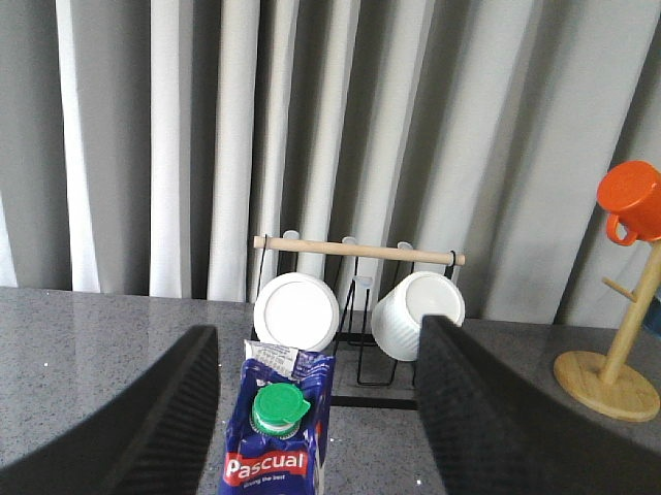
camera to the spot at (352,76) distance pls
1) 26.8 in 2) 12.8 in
1) 26.8 in
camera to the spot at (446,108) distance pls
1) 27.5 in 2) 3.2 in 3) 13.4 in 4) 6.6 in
1) 27.5 in
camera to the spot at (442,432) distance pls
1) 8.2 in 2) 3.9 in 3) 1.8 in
2) 3.9 in
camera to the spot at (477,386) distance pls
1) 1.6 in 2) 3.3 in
2) 3.3 in
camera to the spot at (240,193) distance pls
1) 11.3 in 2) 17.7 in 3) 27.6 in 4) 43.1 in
3) 27.6 in
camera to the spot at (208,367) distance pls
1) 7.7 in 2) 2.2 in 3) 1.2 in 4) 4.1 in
4) 4.1 in
